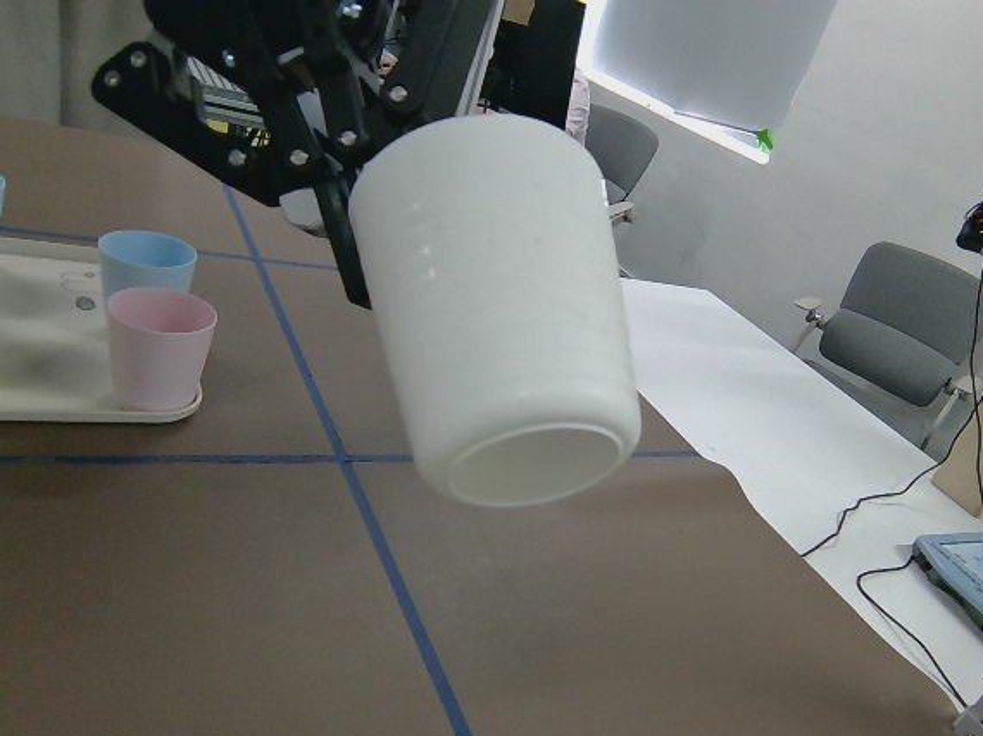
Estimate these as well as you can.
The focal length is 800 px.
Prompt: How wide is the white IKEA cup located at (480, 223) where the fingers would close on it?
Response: 6.5 cm

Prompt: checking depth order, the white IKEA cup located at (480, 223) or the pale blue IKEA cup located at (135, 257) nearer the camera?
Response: the white IKEA cup

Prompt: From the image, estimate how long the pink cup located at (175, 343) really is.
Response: 10.0 cm

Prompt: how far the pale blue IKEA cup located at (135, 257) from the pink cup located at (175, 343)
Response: 17.2 cm

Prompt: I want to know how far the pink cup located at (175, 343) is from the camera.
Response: 59.2 cm

